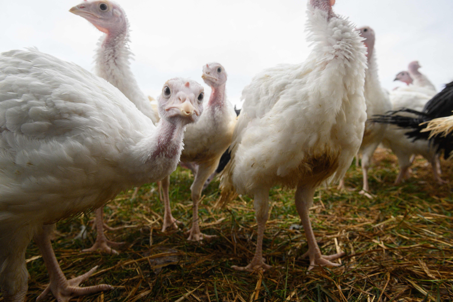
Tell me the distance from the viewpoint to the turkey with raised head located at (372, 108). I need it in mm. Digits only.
1199
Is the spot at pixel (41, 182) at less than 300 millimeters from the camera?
nope
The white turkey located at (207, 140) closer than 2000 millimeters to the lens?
yep
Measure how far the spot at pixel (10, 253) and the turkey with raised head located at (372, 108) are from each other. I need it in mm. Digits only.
1236
